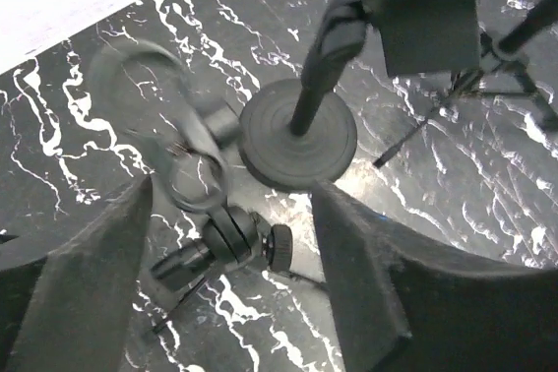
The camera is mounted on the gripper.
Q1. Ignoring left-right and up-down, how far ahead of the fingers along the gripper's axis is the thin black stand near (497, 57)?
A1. Ignoring sideways offset, the thin black stand near (497, 57) is ahead of the fingertips along the gripper's pointing direction by 15.2 centimetres.

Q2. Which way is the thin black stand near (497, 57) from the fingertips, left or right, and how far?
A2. The lateral offset of the thin black stand near (497, 57) from the gripper fingertips is 20.1 centimetres to the right.

